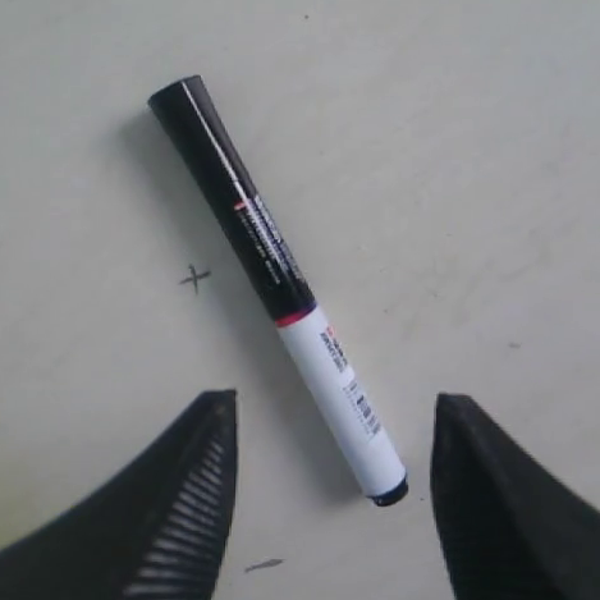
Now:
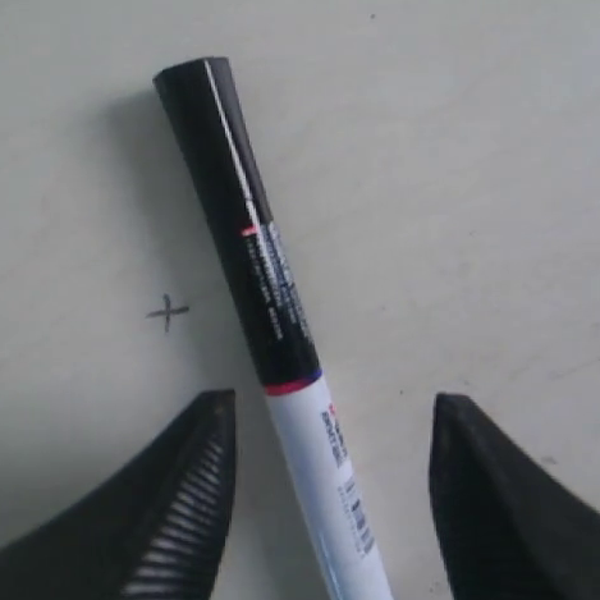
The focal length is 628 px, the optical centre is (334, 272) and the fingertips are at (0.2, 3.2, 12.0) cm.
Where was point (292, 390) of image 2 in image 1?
[295, 321]
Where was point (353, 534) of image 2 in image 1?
[361, 421]
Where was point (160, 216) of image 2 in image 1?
[174, 206]
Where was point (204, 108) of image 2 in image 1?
[188, 118]
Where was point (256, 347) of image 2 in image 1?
[263, 293]
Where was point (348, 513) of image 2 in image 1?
[354, 406]
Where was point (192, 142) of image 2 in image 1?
[184, 145]
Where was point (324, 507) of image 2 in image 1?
[332, 405]
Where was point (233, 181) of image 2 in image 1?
[220, 169]
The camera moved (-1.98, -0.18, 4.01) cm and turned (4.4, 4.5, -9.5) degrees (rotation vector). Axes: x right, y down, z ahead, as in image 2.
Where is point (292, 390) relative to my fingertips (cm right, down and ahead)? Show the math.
Same point in image 1: (295, 321)
Lens distortion: small
Without the rotation = (295, 321) rotated by (-4.4, -4.5, 9.5) degrees = (233, 359)
Disparity in x = 233 - 292 = -59 px
Pixels from centre = 233 - 334 = -101 px
Depth = (focal length × move right - pixels from centre × move ahead) / disparity = (628 × (-1.98) - (-101) × 4.01) / (-59) = (-1243.44 - (-405.01)) / (-59) = -838.43 / (-59) = 14.2 cm
Right of the camera = (x - centre x) × depth / focal length = (292 - 334) × 14.2 / 628 = -0.9 cm
Down from the camera = (y - centre y) × depth / focal length = (390 - 272) × 14.2 / 628 = 2.7 cm
Offset = (right, down, depth) - fingertips = (-0.9, 2.7, 14.2) - (0.2, 3.2, 12.0) = (-1.1, -0.5, 2.2) cm
Would closing now pinch that exact spot? no
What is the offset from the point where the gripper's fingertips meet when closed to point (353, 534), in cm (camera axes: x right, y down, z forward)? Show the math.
Same point in image 1: (361, 421)
Lens distortion: small
Without the rotation = (361, 421) rotated by (-4.4, -4.5, 9.5) degrees = (282, 471)
Disparity in x = 282 - 353 = -71 px
Pixels from centre = 282 - 334 = -52 px
Depth = (focal length × move right - pixels from centre × move ahead) / disparity = (628 × (-1.98) - (-52) × 4.01) / (-71) = (-1243.44 - (-208.52)) / (-71) = -1034.92 / (-71) = 14.6 cm
Right of the camera = (x - centre x) × depth / focal length = (353 - 334) × 14.6 / 628 = 0.4 cm
Down from the camera = (y - centre y) × depth / focal length = (534 - 272) × 14.6 / 628 = 6.1 cm
Offset = (right, down, depth) - fingertips = (0.4, 6.1, 14.6) - (0.2, 3.2, 12.0) = (0.2, 2.9, 2.6) cm
Would closing now pinch that exact spot? no
